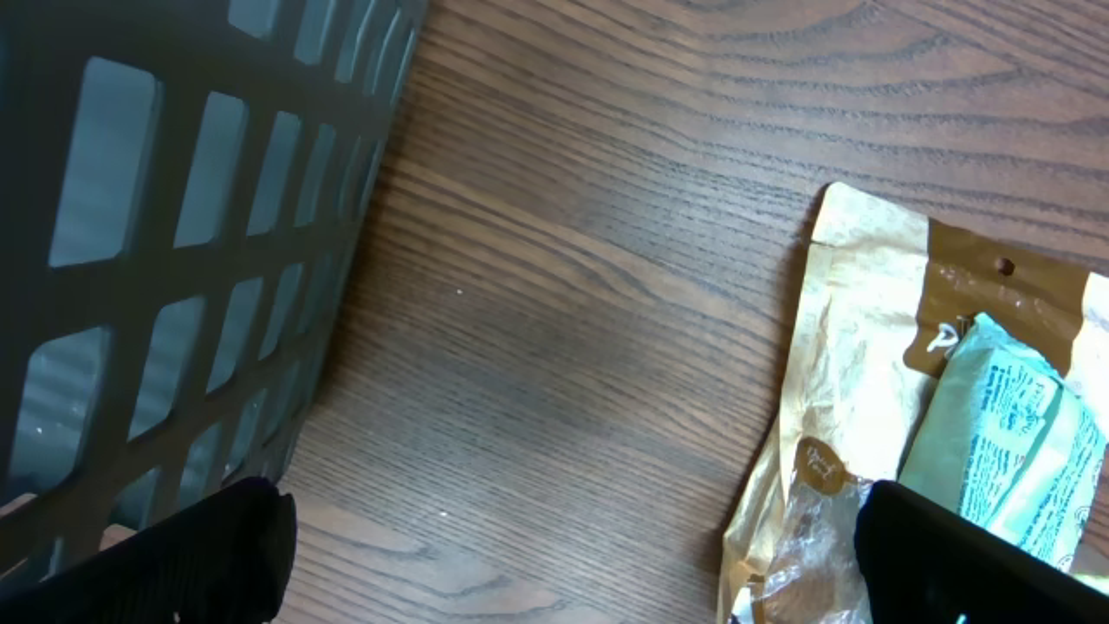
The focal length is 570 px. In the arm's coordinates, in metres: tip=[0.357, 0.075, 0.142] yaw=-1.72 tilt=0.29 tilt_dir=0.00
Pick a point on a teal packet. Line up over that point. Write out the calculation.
Teal packet: at (1007, 453)
Spot straight below the gripper: (570, 334)
Offset right in the image ~ 0.154 m
Offset up in the image ~ -0.028 m
Image right, in the arm's axes = (cos(yaw), sin(yaw)) = (cos(-1.72), sin(-1.72)) = (-0.149, -0.989)
Image up, in the arm's axes = (-sin(yaw), cos(yaw)) = (0.989, -0.149)
Move = offset right * image right + offset up * image up = 0.154 * (-0.149, -0.989) + (-0.028) * (0.989, -0.149) = (-0.051, -0.148) m
Target = tip + move = (0.357, 0.075) + (-0.051, -0.148) = (0.306, -0.073) m
Length of the move = sqrt((-0.051)**2 + (-0.148)**2) = 0.157 m
Already lined up (within 0.02 m)? 0.157 >= 0.02, so no
